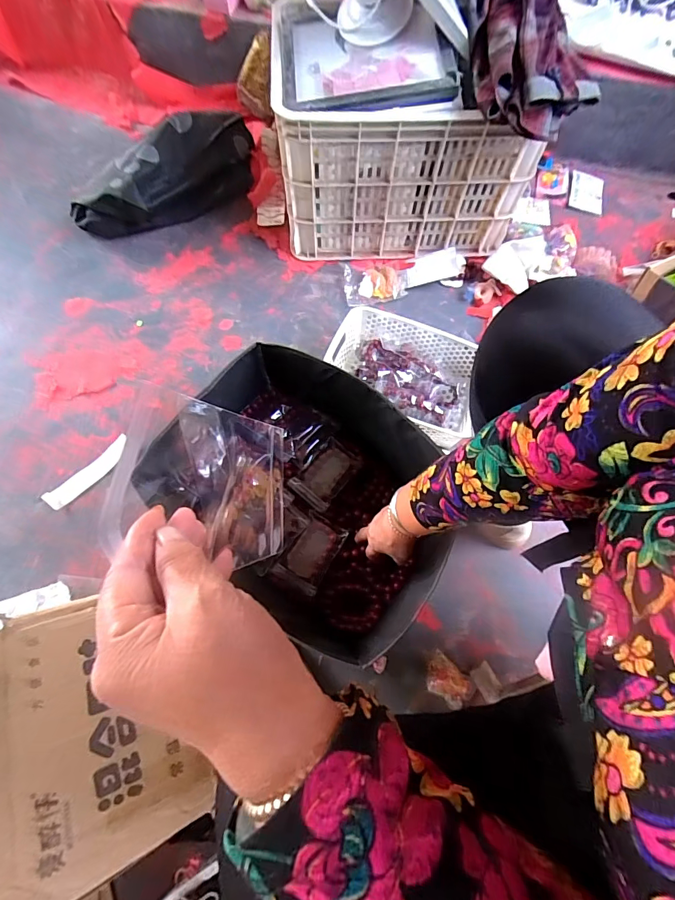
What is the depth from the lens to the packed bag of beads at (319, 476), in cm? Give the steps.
Edges: (346, 447), (303, 501)
Physical size parallel to the image plane ≈ 11.9 cm
Size in pixels = √((346 - 303)² + (501 - 447)²) = 69 px
Focal length ≈ 400 px
Depth = focal length × physical size / size in pixels = 400 × 11.9 / 69 = 69.0 cm
